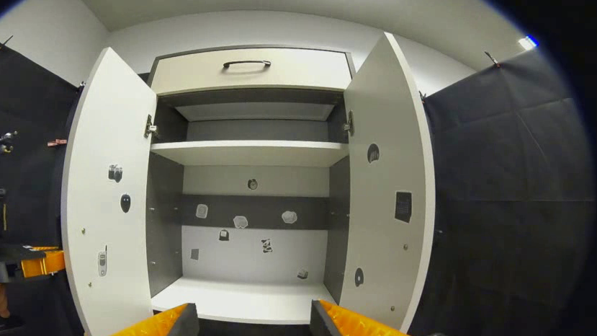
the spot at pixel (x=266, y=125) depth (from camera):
673 mm.
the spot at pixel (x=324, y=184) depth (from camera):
661 mm.
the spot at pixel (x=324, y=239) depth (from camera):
636 mm.
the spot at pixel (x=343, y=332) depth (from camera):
81 mm.
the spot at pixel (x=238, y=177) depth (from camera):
638 mm.
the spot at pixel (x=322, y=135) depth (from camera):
688 mm.
